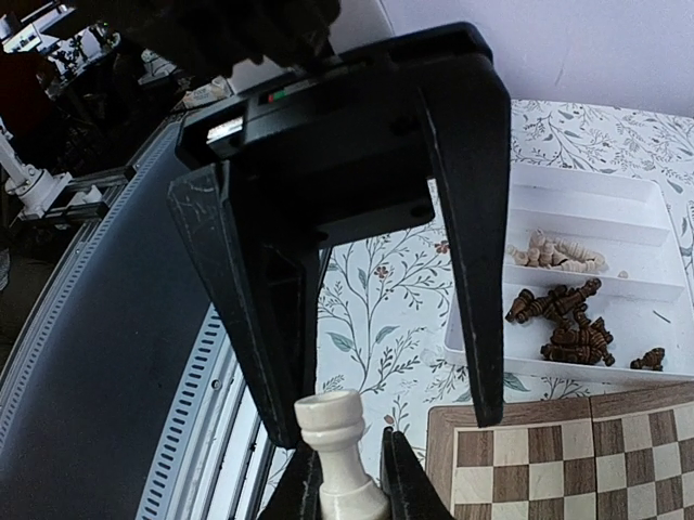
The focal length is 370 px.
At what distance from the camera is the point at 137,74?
2.67 m

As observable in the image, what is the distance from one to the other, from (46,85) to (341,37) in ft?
10.76

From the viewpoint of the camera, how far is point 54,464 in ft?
1.09

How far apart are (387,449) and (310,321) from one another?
0.174 feet

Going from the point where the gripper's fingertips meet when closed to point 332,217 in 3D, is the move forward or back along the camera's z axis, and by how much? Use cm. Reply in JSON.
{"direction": "forward", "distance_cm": 3.7}

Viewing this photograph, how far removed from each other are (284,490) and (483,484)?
250 mm

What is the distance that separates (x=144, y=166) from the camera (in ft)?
2.38

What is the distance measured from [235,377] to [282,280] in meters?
0.29

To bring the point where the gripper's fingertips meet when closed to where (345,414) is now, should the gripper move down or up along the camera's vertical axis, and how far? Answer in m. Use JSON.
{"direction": "up", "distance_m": 0.024}

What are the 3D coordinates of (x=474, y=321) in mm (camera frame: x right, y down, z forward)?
(27, 14, 75)

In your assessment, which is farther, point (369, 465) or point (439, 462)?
point (369, 465)

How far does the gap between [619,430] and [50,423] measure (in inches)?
26.61

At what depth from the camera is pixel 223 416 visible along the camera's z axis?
346 millimetres

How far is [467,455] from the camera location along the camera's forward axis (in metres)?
0.26

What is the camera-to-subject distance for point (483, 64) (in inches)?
3.07

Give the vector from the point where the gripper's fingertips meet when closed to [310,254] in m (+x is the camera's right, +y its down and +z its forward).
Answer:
(-0.015, -0.053, 0.042)

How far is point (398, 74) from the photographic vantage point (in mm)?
84

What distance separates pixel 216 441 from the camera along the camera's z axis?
32.9 cm

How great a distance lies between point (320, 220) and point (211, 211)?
0.05 m

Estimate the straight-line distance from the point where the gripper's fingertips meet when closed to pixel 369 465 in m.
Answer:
0.24

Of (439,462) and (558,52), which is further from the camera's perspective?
(558,52)

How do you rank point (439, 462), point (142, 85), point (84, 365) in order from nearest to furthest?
point (439, 462) < point (84, 365) < point (142, 85)

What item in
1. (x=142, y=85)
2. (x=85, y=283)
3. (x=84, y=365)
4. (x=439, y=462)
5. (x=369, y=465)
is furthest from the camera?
(x=142, y=85)

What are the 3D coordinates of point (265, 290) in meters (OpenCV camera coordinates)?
(-0.022, 0.009, 0.095)

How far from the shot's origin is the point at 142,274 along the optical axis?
50.4 centimetres

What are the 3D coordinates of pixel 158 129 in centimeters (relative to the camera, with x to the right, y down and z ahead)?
(-49.8, -33.6, 84.5)

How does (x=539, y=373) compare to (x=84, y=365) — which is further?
(x=84, y=365)
